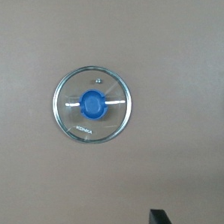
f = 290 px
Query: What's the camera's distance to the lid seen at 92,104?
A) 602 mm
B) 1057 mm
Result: A)
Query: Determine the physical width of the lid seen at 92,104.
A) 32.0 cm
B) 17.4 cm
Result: B)
